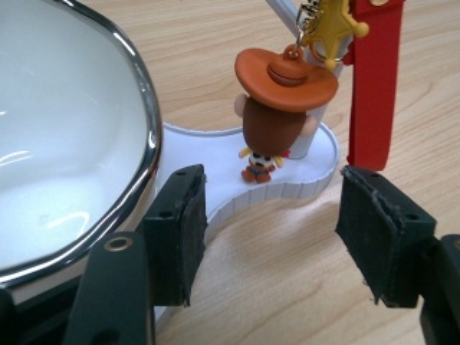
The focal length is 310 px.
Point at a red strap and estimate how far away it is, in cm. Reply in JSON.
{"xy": [375, 53], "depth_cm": 11.5}
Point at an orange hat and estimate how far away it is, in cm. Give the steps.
Pixel: (292, 85)
Edge pixels: (237, 79), (335, 79)
Apparent size = 335 − 237 = 98 px
Physical size ≈ 3.9 cm
Depth = focal length × physical size ÷ apparent size = 310 × 3.9 ÷ 98 = 12.3 cm
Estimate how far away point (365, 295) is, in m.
0.16
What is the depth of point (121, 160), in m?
0.15
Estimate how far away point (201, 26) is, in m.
0.28
